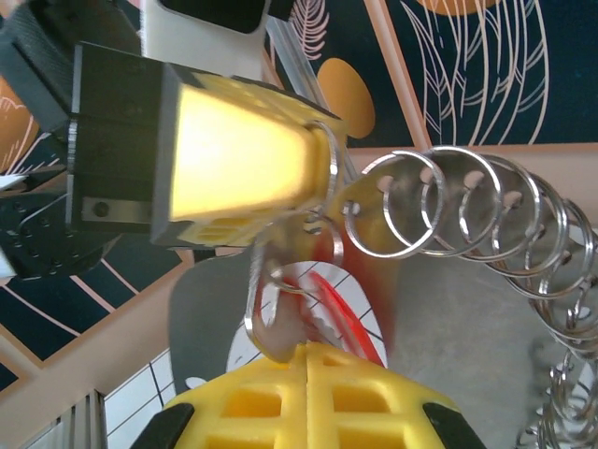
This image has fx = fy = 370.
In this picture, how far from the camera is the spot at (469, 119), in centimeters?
57.9 cm
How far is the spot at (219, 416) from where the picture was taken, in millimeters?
61 mm
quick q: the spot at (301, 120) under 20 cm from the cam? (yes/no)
yes
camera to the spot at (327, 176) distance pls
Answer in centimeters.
8.4 cm
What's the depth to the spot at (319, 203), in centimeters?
8.7 cm
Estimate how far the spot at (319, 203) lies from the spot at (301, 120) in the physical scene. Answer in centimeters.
2.2 cm
